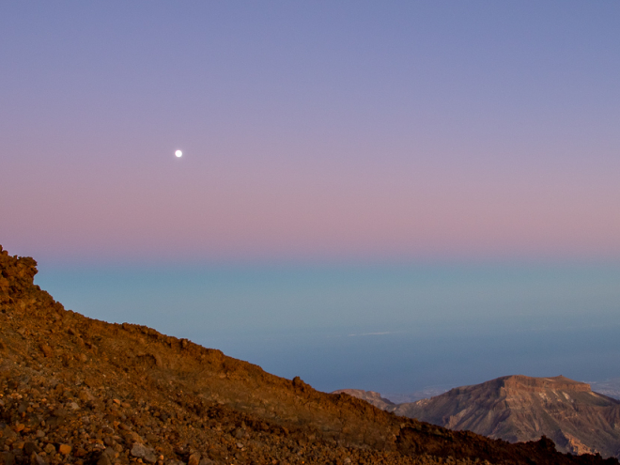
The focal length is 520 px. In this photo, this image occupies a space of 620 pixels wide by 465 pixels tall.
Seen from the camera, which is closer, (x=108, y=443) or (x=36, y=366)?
(x=108, y=443)

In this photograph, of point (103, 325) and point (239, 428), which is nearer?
point (239, 428)

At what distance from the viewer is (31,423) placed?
23.4 feet

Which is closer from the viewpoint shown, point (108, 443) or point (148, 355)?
point (108, 443)

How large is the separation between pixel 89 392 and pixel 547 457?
42.2 feet

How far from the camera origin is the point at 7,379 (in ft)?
26.3

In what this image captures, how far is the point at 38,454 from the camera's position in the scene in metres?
6.50

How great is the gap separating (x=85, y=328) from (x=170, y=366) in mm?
2453

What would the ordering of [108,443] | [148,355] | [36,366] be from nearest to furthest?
1. [108,443]
2. [36,366]
3. [148,355]

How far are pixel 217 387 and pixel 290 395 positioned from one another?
2183 millimetres

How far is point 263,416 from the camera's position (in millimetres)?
13680

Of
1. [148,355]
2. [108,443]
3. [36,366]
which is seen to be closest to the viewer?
[108,443]

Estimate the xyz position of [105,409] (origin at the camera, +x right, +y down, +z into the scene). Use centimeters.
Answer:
(-352, 304, 888)

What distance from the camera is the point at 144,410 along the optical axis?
1002cm

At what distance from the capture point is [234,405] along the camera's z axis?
13615mm

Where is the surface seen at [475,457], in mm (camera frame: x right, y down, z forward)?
(4438, 6018, 13953)

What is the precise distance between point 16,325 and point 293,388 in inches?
298

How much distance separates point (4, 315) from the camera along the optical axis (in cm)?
1134

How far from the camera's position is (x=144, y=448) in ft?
25.4

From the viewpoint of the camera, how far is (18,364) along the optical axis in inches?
360

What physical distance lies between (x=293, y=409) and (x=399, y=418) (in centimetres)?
342

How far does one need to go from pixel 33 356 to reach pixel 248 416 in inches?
201

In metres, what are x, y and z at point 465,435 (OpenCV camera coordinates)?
(4.48, 5.86, 15.03)
